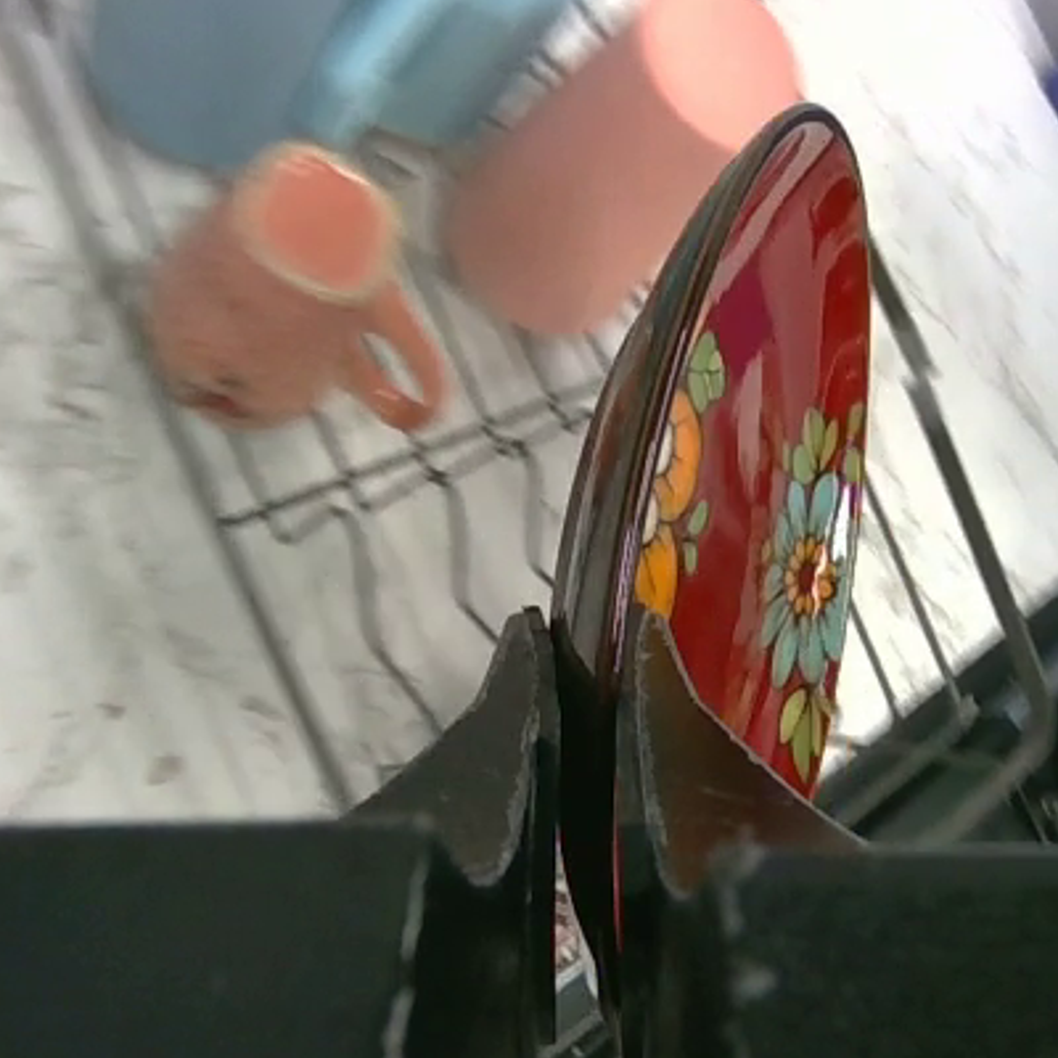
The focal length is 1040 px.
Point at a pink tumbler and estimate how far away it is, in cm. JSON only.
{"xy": [583, 197], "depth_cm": 34.3}
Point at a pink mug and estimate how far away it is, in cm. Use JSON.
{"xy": [271, 289], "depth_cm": 27.4}
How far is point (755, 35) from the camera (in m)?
0.319
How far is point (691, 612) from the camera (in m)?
0.183
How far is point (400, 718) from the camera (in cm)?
37.4
